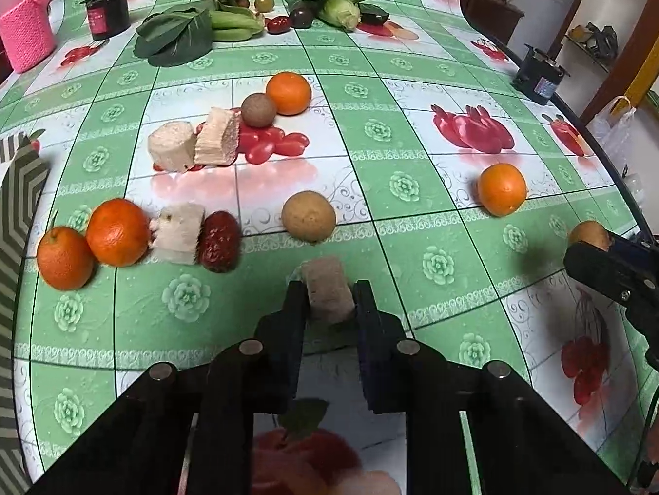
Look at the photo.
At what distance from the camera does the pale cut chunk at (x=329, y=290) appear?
4.2 inches

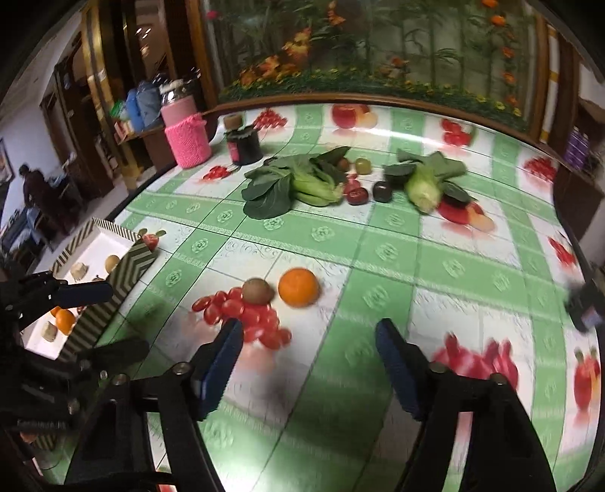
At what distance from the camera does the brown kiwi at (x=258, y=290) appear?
6.9 inches

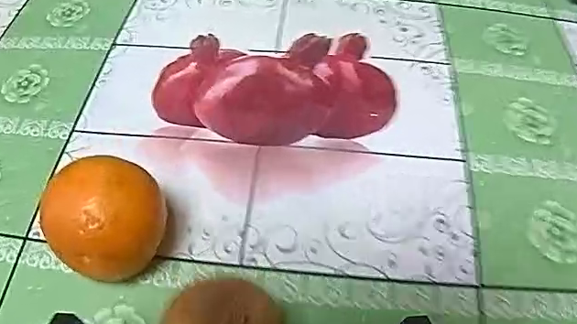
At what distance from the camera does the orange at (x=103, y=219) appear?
5.4 inches

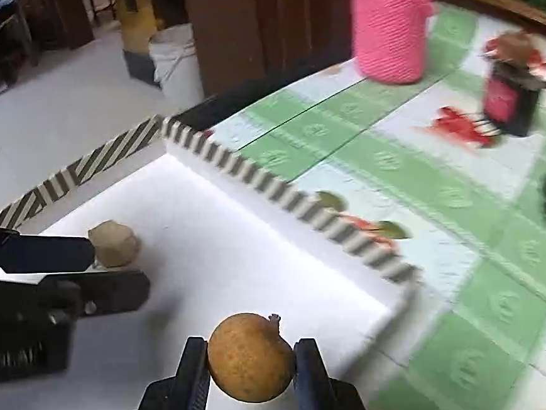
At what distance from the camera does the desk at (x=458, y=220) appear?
8.9 inches

